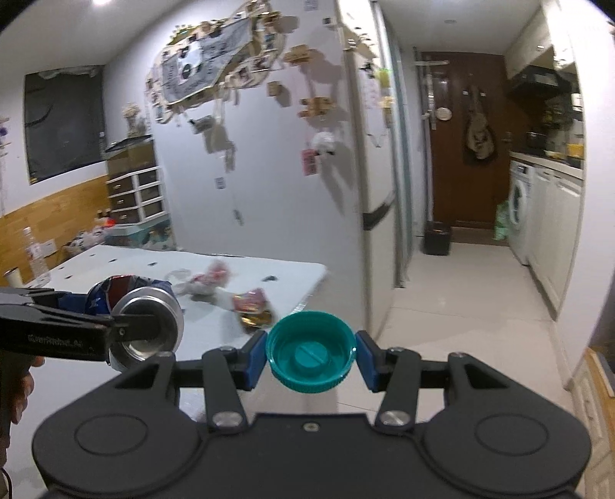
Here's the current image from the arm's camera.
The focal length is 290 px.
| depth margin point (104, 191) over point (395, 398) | 1.5m |
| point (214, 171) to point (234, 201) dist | 0.2m |
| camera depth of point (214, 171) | 1.3m |
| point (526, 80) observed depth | 1.4m |
